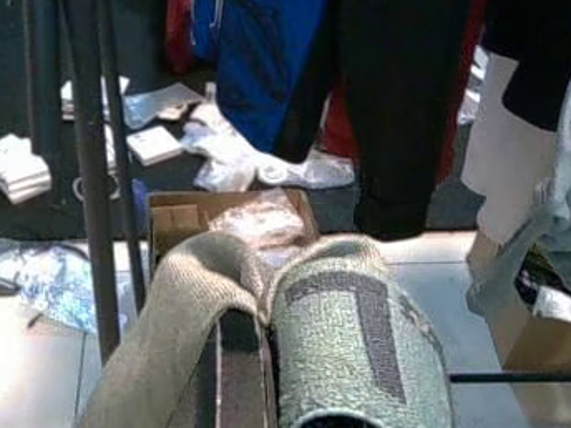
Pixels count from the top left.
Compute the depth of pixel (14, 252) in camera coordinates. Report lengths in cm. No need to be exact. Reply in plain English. The camera is 122cm from pixel (14, 252).
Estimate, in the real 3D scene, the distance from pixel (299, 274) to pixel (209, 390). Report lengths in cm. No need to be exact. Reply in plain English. Looks like 3cm.
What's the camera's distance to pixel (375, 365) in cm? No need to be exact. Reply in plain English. 8cm.
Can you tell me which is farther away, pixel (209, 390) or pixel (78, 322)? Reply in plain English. Pixel (78, 322) is deeper.
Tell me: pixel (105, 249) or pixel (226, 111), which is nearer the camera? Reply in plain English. Pretty sure it's pixel (105, 249).
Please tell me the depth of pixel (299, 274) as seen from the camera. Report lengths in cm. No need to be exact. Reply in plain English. Looks like 10cm.
